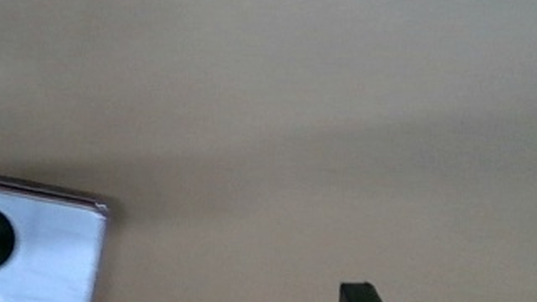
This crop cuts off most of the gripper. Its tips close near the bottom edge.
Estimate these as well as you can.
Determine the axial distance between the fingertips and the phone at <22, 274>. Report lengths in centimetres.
The phone at <22, 274>: 12.4 centimetres.
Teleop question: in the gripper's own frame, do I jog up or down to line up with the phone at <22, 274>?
Shift down.
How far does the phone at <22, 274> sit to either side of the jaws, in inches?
Approximately 2.5 inches to the left.
